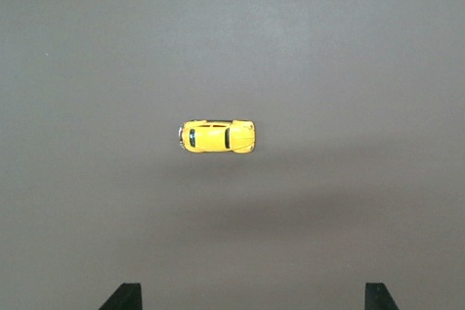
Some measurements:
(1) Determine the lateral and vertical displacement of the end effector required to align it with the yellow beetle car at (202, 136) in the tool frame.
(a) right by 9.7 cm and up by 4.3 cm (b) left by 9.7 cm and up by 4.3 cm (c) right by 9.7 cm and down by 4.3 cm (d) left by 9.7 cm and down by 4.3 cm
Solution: (b)
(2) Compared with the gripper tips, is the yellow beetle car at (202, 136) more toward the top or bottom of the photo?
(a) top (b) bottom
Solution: (a)
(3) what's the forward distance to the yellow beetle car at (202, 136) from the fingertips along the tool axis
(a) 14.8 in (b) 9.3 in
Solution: (a)
